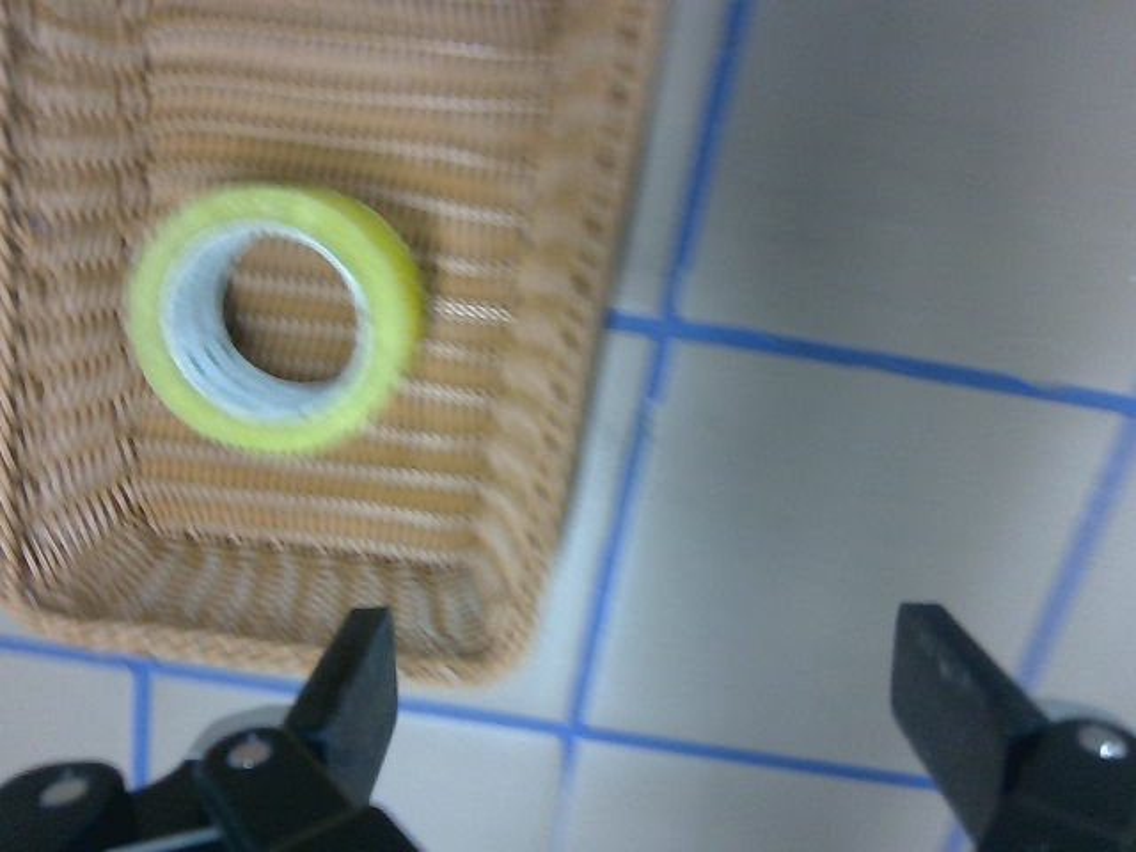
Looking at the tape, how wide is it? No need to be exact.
For the tape, the width is 122 millimetres.
